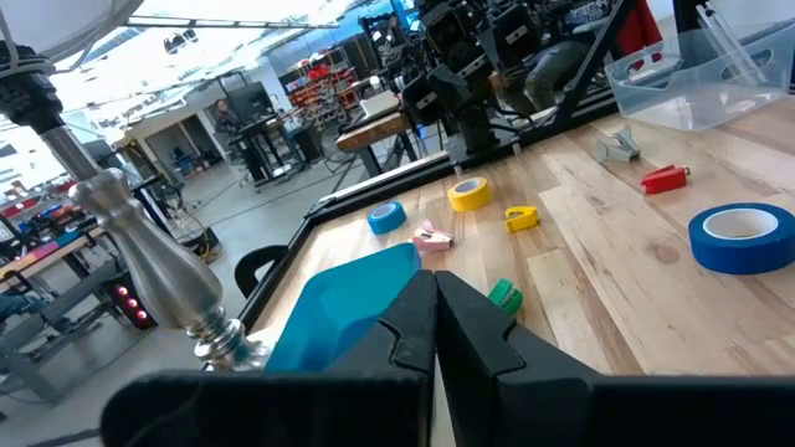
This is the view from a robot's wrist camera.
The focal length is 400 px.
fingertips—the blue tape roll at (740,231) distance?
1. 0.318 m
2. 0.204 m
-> 1
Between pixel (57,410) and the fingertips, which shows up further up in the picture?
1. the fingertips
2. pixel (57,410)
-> 1
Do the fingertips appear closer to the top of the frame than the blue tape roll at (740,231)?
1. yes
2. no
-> 2
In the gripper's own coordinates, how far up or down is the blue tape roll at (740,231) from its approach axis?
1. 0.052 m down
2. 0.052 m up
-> 1
